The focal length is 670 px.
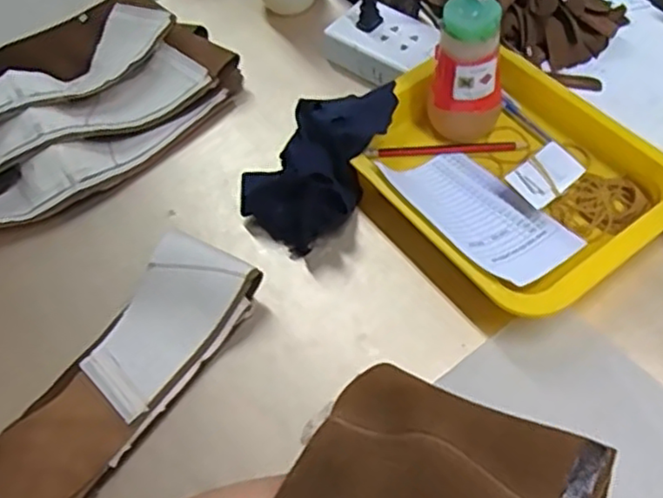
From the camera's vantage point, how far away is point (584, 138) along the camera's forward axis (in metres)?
0.583

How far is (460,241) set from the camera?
0.517 metres

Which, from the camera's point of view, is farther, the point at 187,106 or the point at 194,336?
the point at 187,106

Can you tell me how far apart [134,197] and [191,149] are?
0.070 metres

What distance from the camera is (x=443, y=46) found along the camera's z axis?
532 mm

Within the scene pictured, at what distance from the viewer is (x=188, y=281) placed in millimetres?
521

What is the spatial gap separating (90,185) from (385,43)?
0.306 m

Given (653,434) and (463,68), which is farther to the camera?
(463,68)

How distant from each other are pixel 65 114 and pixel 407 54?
32.4cm

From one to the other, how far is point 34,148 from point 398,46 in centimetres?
34.4

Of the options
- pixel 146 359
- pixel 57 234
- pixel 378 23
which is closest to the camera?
pixel 146 359

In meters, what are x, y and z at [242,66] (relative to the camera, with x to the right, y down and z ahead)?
(-0.090, -0.188, 0.682)

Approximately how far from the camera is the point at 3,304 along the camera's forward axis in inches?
21.72

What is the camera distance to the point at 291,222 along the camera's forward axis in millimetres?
551

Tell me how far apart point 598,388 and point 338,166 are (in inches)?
10.23

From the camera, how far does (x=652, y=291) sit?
501 mm

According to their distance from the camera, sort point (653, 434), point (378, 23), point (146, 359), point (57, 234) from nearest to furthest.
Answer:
1. point (653, 434)
2. point (146, 359)
3. point (57, 234)
4. point (378, 23)

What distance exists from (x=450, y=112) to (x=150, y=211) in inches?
10.96

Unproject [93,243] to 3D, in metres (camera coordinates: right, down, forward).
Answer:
(-0.201, -0.007, 0.581)

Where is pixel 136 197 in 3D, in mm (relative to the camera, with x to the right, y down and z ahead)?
(-174, -48, 611)

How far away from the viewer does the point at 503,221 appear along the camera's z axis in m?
0.542

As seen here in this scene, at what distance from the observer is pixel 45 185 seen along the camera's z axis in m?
0.588

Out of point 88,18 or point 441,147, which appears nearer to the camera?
point 441,147
